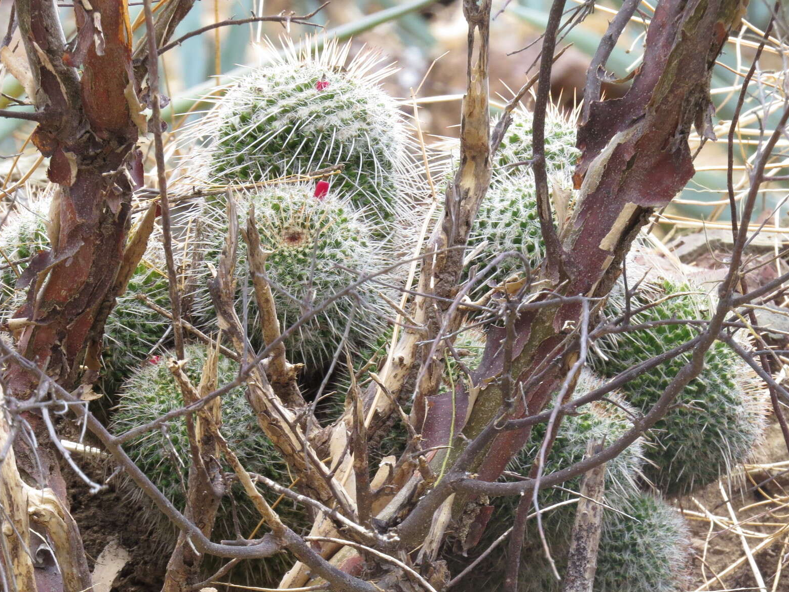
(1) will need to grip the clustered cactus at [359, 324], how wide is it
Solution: 265 millimetres.
